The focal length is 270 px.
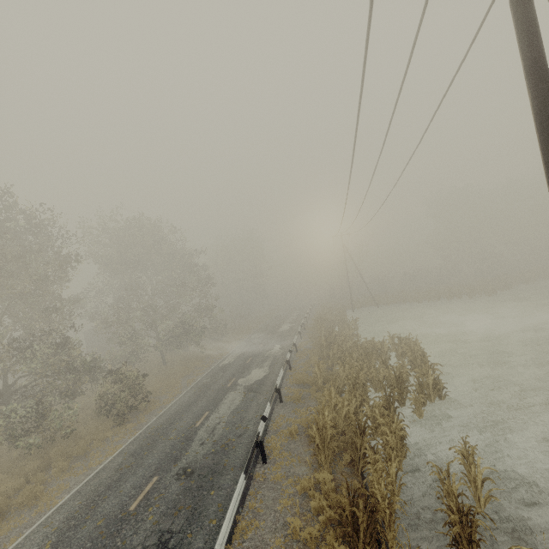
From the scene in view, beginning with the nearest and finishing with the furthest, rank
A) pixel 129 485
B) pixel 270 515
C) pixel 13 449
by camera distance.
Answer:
1. pixel 270 515
2. pixel 129 485
3. pixel 13 449

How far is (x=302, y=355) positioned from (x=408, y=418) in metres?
12.0

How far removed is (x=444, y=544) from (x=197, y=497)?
7195mm

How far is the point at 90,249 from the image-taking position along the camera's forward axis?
2583cm

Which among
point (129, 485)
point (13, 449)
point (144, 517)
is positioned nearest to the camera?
point (144, 517)

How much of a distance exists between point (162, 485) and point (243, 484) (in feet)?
11.5

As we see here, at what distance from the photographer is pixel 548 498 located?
7.29 m

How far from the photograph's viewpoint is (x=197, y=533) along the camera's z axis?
778cm

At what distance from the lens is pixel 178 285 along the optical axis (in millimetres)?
28578

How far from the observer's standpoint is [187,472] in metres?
10.5

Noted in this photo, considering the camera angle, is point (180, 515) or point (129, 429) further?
point (129, 429)

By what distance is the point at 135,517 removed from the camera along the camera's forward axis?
8750mm

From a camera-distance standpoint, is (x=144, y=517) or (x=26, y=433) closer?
(x=144, y=517)

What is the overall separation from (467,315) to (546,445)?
21670 millimetres

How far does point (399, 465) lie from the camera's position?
360 inches

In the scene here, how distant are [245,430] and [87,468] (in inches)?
297

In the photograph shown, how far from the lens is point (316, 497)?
822 cm

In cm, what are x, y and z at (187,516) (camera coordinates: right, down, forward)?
(-267, 742, 841)

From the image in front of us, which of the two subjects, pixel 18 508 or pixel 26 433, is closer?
pixel 18 508

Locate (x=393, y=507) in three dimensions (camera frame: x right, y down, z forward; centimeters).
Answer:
(290, 569, 671)
